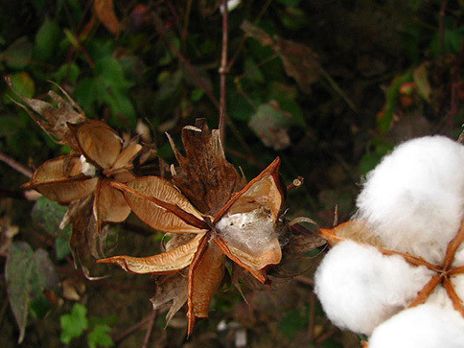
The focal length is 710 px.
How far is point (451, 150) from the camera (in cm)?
21.3
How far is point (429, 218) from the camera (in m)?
0.215
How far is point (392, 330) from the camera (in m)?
0.203
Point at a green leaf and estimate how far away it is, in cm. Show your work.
Position in the image: (27, 279)
Endpoints: (19, 341), (29, 244)
Size in the image = √((29 − 19)² + (341 − 244)²) = 98 px
Actual size ≈ 4.2 cm
Distance = focal length × actual size ÷ size in the image = 710 × 4.2 ÷ 98 = 30.4 cm
